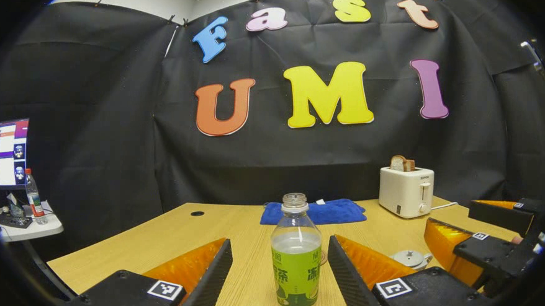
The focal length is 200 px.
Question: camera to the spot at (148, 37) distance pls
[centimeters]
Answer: 81.6 centimeters

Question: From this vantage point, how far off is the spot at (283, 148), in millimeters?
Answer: 731 millimeters

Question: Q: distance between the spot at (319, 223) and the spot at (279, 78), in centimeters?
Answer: 63.8 centimeters

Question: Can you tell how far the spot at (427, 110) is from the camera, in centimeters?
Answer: 59.5 centimeters

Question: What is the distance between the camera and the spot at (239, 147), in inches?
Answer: 30.6 inches

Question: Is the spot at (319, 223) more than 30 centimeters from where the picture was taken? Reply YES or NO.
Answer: YES

